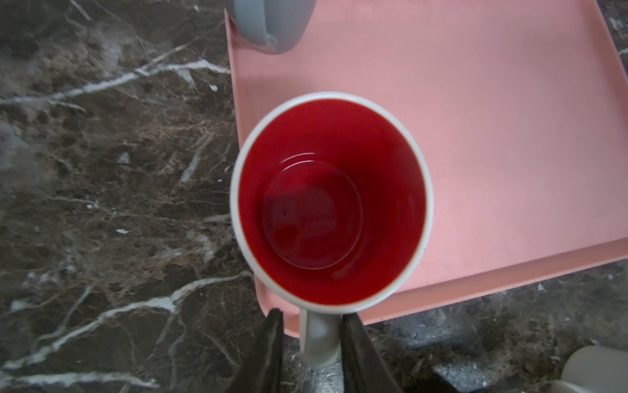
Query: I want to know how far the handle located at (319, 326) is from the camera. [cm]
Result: The depth of the handle located at (319, 326) is 9.1 centimetres.
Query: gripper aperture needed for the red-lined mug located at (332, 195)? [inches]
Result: A grasp on the red-lined mug located at (332, 195) requires a jaw opening of about 3.2 inches.
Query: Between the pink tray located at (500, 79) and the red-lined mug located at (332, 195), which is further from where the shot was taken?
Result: Ranking the red-lined mug located at (332, 195) and the pink tray located at (500, 79) by depth, the farther comes out as the pink tray.
